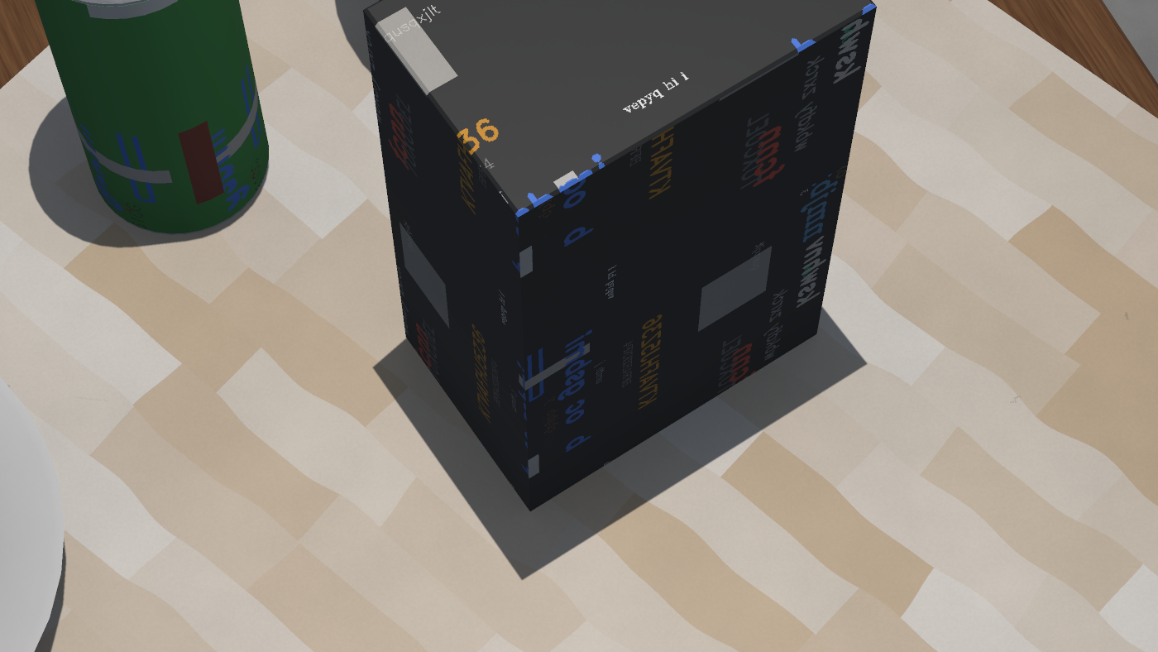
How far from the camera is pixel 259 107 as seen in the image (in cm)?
79.2

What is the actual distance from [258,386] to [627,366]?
0.404ft

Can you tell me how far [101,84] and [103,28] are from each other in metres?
0.031

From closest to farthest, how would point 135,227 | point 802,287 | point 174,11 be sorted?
point 174,11 → point 802,287 → point 135,227

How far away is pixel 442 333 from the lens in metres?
0.746

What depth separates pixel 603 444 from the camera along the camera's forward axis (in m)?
0.762

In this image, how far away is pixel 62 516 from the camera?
0.750m

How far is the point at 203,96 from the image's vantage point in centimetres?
74.5

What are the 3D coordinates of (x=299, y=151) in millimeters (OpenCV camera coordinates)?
(-85, -53, 822)

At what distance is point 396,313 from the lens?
799mm

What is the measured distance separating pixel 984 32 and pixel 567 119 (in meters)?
0.258

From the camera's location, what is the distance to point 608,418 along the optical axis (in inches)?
29.44

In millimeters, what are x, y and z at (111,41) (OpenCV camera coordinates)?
(-122, -74, 708)

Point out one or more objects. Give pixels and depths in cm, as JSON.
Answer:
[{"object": "box", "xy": [610, 205], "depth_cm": 63.6}]

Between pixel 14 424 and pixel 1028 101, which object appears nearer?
pixel 14 424

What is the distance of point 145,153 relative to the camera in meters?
0.761

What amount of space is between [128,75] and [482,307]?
119mm

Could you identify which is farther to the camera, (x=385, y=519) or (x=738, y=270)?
(x=385, y=519)
